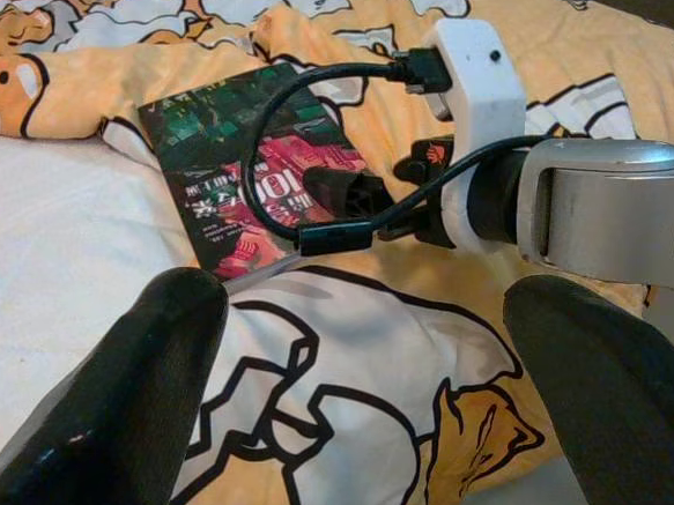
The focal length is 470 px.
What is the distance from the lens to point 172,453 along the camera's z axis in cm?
7.7

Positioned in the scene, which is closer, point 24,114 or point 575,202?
point 575,202

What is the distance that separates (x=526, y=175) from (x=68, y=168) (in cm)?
35.0

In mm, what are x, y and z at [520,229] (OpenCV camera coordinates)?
(84, -10, 216)

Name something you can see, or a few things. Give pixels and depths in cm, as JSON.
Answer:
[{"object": "book", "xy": [207, 138], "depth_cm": 36.5}]

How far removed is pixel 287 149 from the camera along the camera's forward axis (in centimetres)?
35.8

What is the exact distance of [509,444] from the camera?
0.384 m

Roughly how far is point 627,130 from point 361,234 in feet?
1.203

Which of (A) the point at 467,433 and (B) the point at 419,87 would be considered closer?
(B) the point at 419,87

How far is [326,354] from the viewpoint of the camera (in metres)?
0.266

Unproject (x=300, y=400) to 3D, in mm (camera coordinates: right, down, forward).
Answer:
(-20, 81, 251)

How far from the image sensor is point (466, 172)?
232 mm

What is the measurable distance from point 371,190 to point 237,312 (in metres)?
0.110

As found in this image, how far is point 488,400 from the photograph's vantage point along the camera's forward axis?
342 mm

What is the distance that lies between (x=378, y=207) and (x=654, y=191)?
5.89 inches

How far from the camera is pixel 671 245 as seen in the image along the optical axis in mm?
172

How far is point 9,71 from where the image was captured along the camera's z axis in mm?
410
